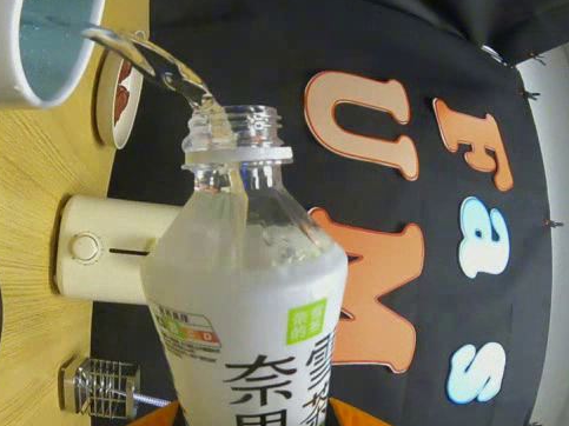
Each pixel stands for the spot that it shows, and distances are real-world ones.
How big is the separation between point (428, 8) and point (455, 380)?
1.14 meters

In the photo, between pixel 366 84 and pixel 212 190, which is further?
pixel 366 84

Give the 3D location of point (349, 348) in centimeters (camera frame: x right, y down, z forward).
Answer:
(12.6, 29.0, 67.8)

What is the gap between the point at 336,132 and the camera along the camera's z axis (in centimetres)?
77.3

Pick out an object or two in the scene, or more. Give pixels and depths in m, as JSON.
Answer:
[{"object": "bottle", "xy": [250, 323], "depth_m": 0.081}]

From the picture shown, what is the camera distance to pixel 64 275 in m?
0.36

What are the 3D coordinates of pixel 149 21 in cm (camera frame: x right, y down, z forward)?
(-28.2, -48.6, 70.7)

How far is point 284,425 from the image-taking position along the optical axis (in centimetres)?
9.3

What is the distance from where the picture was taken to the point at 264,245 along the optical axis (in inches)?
3.36

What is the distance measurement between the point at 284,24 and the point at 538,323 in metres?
1.17

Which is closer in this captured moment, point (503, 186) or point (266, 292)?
point (266, 292)

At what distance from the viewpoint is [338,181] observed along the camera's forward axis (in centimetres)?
74.8

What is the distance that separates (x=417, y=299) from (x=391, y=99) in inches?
20.48

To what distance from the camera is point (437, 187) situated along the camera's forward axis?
0.84m

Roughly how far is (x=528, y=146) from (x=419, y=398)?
93.2cm

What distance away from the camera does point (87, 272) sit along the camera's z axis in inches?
14.43

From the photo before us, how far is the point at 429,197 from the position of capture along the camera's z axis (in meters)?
0.82

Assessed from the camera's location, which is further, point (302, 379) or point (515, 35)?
point (515, 35)
